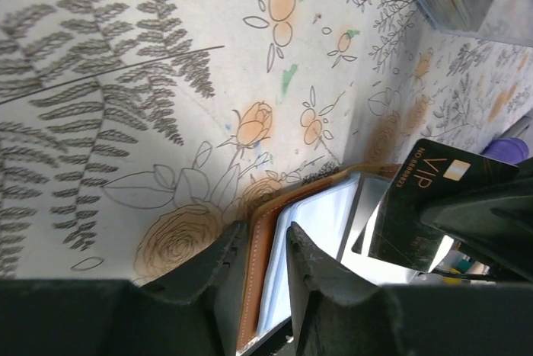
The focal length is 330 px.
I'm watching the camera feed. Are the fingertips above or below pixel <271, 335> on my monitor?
The fingertips appear above pixel <271, 335> in the picture.
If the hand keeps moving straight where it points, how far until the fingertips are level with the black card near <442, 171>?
The black card near <442, 171> is 3.2 cm ahead.
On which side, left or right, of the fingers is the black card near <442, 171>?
Right, no doubt.
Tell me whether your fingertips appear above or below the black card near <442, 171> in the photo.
In the photo, the fingertips are below the black card near <442, 171>.
